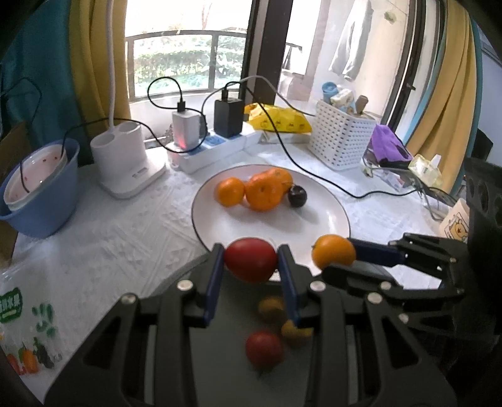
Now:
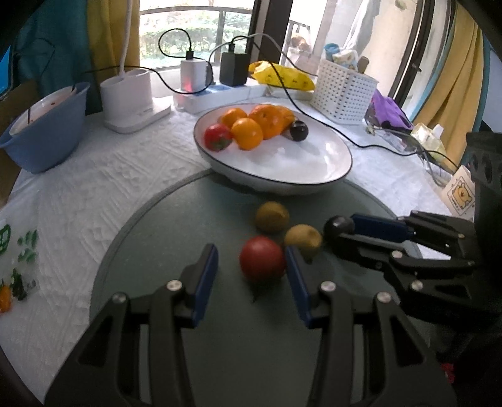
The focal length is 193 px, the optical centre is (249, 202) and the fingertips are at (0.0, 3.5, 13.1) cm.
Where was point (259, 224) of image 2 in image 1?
[261, 315]
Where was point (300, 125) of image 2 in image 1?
[299, 193]
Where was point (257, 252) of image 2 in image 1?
[260, 342]
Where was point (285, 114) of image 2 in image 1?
[283, 178]
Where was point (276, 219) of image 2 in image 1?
[275, 312]
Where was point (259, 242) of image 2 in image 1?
[262, 335]
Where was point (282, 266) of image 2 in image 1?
[281, 355]
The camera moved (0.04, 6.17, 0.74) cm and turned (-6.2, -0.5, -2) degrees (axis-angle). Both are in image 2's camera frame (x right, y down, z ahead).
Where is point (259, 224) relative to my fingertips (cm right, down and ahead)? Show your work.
In image 1: (261, 315)
Lens distortion: too large to triangulate
Estimated depth ≈ 14.3 cm
Right of the camera = (x - centre x) * depth / focal length = (259 - 249) * 14.3 / 193 = 0.7 cm
Down from the camera = (y - centre y) * depth / focal length = (224 - 202) * 14.3 / 193 = 1.6 cm
Offset = (right, down, depth) - fingertips = (0.7, 1.6, 14.3) - (0.0, 3.5, 13.1) = (0.7, -1.9, 1.2) cm
Between the fingers? no
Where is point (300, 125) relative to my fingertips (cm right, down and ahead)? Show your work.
In image 1: (299, 193)
Lens distortion: too large to triangulate
Estimated depth ≈ 22.2 cm
Right of the camera ≈ 6.4 cm
Down from the camera ≈ -9.7 cm
Offset = (right, down, depth) - fingertips = (6.4, -9.7, 22.2) - (0.0, 3.5, 13.1) = (6.4, -13.2, 9.1) cm
Between the fingers? no
